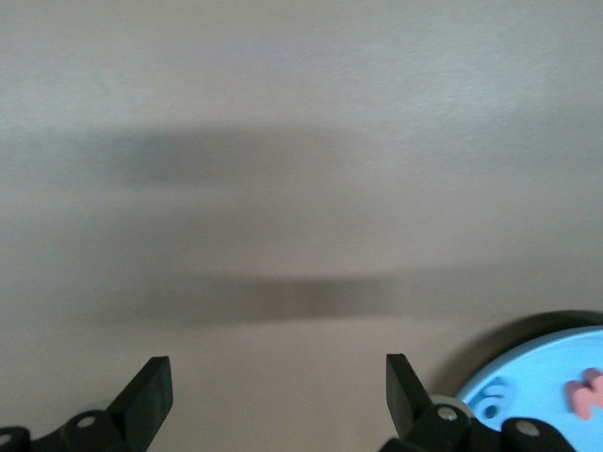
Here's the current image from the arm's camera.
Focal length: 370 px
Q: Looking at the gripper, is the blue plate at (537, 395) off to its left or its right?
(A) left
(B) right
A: (B) right
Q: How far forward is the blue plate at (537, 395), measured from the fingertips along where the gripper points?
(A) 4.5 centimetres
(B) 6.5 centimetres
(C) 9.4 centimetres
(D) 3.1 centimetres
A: (B) 6.5 centimetres
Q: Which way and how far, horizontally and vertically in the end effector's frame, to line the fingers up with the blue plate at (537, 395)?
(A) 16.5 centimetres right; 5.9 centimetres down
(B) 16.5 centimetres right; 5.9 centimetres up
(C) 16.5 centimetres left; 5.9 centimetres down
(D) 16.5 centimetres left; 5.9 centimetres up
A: (A) 16.5 centimetres right; 5.9 centimetres down
